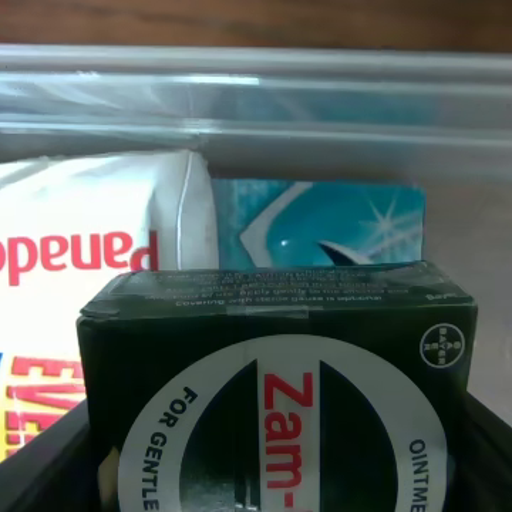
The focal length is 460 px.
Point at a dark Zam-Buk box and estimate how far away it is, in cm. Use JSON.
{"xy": [276, 377], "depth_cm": 7.2}
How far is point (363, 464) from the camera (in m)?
0.076
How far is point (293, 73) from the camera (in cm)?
15.6
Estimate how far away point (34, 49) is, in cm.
16.0
